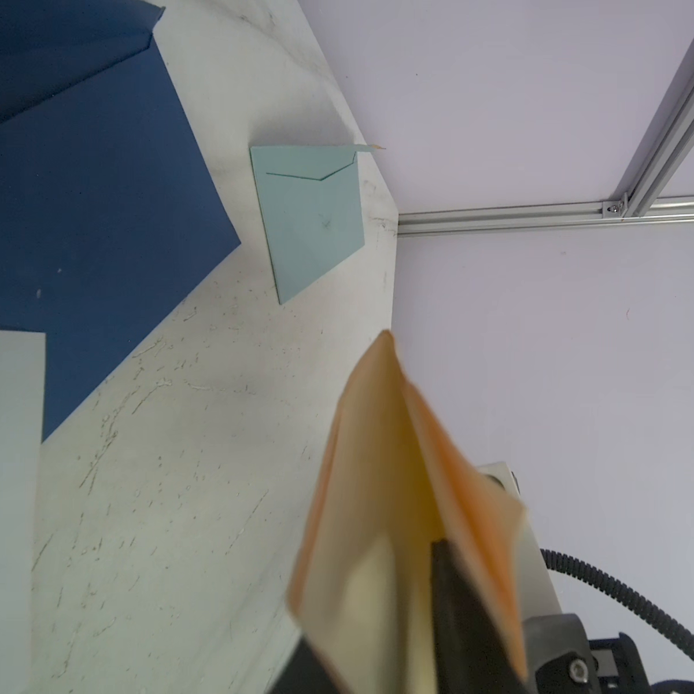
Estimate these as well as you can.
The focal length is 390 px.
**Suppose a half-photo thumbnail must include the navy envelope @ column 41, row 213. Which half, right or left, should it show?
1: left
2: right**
1: left

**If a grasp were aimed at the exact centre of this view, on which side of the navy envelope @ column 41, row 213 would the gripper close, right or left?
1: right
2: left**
1: right

